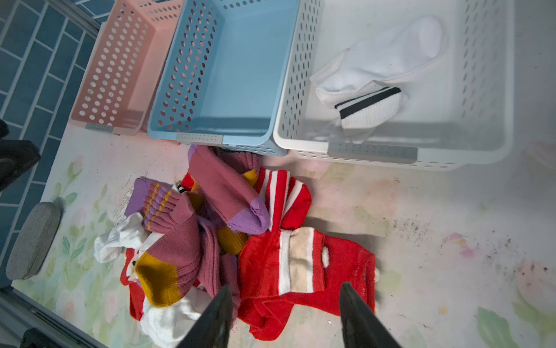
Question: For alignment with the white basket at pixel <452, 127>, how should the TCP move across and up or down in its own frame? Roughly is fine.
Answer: Right by 21cm / up by 3cm

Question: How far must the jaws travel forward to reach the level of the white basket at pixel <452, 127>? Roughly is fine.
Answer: 18cm

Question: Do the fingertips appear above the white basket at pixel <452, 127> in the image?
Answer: No

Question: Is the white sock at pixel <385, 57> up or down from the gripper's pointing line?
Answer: Up

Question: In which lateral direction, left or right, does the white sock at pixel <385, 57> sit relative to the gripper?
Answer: Right

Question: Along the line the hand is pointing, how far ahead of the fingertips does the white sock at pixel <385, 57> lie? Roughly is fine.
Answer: 26cm

